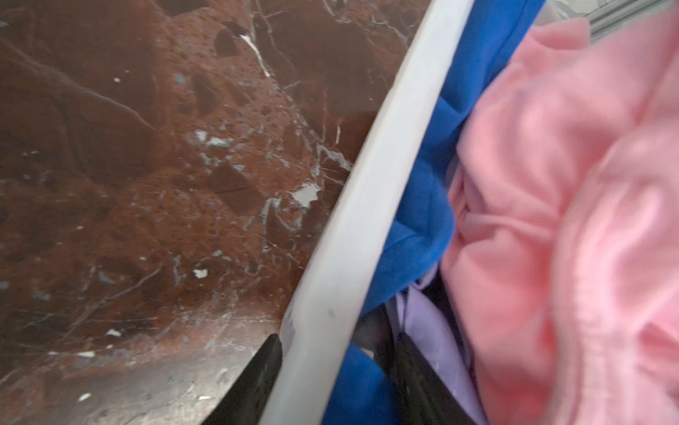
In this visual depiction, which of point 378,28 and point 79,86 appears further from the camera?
point 378,28

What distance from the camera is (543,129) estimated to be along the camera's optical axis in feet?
0.33

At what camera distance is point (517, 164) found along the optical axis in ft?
0.34

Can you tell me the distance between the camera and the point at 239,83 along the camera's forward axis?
0.15m

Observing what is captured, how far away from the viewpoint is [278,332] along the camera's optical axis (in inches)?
5.99

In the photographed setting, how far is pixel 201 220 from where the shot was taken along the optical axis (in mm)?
135

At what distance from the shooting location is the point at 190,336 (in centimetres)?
12.9

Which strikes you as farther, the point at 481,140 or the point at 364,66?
the point at 364,66

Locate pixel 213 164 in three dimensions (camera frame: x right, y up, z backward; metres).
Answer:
(-0.073, 0.026, -0.140)

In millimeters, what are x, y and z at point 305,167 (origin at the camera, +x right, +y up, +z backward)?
(-24, 29, -169)

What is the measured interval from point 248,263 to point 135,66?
0.376 feet

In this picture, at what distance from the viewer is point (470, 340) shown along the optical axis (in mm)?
102

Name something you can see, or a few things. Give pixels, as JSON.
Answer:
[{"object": "blue shirt", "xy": [423, 176]}]

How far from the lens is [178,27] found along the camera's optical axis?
0.444ft

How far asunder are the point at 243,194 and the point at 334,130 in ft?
0.27

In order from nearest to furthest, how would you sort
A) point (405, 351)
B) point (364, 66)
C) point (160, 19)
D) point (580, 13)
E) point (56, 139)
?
point (405, 351) < point (56, 139) < point (160, 19) < point (364, 66) < point (580, 13)

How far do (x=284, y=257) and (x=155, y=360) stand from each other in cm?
8.0

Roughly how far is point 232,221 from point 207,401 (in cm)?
9.3
